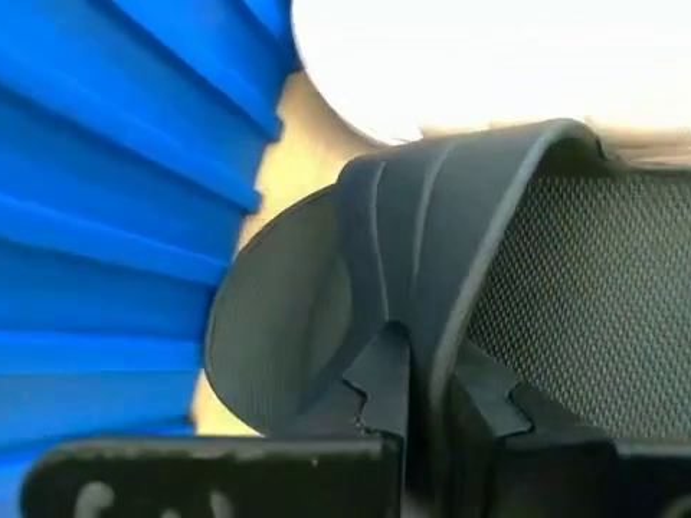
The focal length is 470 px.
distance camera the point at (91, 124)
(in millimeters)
109mm
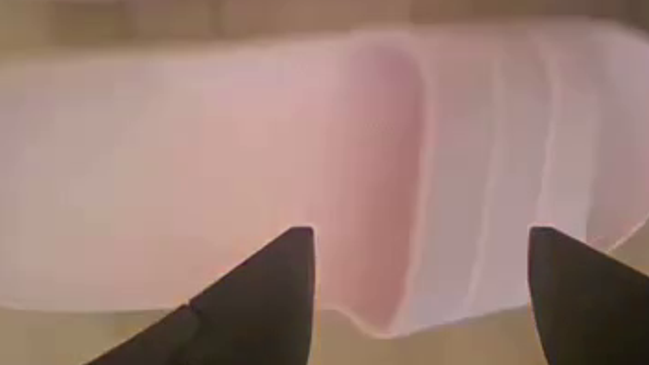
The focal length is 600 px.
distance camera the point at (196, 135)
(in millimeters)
197mm
